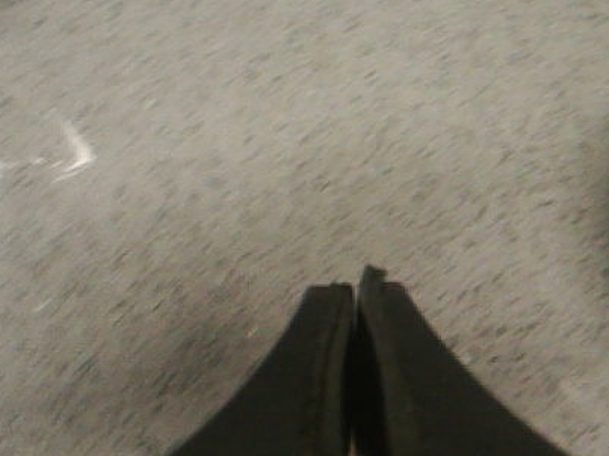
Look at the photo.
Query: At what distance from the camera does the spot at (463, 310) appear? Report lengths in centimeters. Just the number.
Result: 27.6
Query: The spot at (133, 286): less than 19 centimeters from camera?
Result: Nope.
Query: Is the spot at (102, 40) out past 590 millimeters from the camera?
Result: Nope.
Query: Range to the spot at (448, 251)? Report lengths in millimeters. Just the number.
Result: 282
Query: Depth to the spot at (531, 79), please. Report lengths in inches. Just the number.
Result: 11.9
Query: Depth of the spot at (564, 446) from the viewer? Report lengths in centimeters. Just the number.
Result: 26.4
